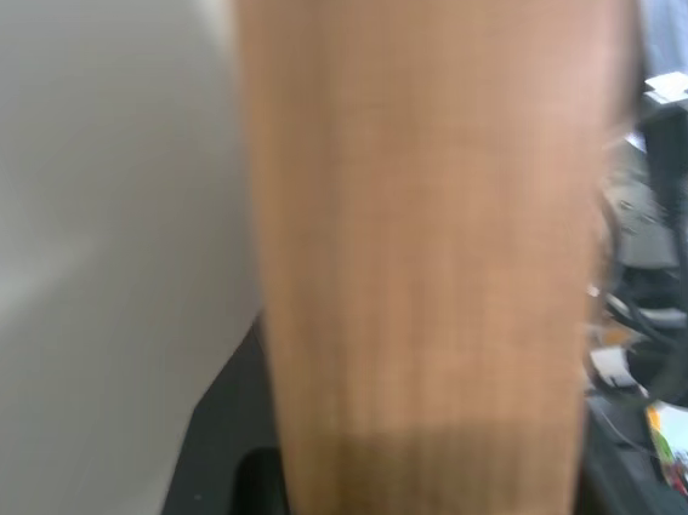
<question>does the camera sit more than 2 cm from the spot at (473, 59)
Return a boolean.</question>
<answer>true</answer>
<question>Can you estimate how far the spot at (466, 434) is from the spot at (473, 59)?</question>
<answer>3.7 cm</answer>
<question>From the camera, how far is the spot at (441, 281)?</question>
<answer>4.8 cm</answer>
